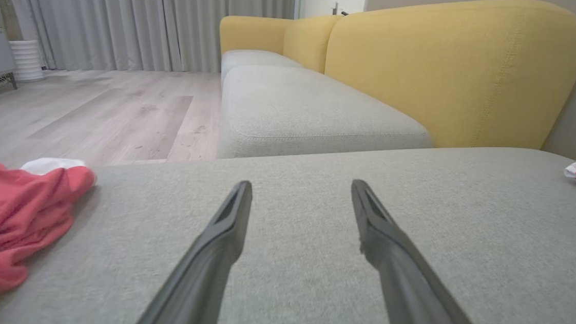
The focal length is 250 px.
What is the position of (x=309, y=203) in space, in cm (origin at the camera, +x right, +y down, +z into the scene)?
(2.2, 4.2, 25.7)

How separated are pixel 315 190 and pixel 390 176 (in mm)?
109

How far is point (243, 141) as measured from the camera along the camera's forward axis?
564 millimetres

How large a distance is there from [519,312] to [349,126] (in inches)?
19.65

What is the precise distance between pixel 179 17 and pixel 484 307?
3716 mm

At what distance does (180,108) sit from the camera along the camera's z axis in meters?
1.853

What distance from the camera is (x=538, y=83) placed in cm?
56.3

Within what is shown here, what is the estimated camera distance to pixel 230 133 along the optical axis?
23.71 inches

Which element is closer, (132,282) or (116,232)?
(132,282)

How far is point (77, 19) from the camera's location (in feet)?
9.283

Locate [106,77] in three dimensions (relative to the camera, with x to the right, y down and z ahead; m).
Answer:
(-1.880, -0.874, 2.649)

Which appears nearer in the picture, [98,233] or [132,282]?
[132,282]

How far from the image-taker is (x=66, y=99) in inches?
74.39

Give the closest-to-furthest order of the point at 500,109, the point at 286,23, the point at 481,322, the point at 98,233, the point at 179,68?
the point at 481,322
the point at 98,233
the point at 500,109
the point at 286,23
the point at 179,68

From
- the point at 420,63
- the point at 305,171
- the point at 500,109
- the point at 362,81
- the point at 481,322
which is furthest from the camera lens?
the point at 362,81

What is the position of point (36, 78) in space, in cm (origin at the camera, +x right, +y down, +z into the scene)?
(-237.2, -78.7, 237.1)

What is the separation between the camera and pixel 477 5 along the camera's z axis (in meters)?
0.629

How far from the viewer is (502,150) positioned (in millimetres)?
465

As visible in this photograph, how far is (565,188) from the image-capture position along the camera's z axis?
0.319 m

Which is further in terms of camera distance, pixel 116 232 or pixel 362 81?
pixel 362 81

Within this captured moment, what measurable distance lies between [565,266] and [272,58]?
202.2cm

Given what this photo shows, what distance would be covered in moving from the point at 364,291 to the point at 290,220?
88 mm

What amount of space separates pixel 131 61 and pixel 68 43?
66.1 cm
